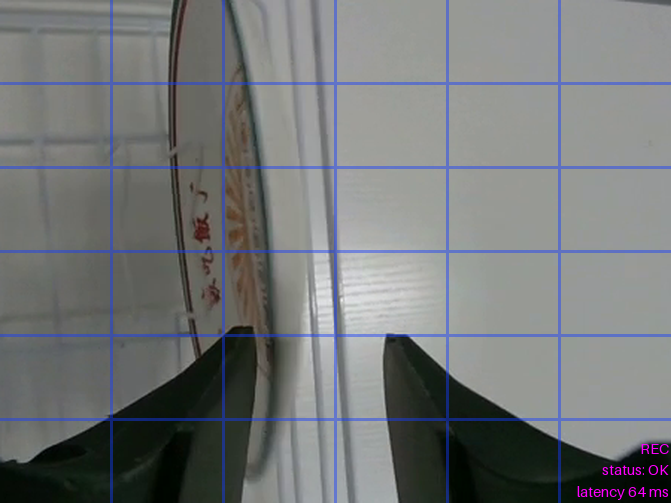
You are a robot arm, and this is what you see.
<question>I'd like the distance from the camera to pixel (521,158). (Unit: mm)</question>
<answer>410</answer>
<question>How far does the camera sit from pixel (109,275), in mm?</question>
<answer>328</answer>
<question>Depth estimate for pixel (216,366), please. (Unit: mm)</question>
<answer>113</answer>
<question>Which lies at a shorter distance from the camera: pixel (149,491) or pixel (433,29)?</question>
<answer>pixel (149,491)</answer>
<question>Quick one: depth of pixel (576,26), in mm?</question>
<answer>429</answer>
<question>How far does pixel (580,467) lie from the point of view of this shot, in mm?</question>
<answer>66</answer>
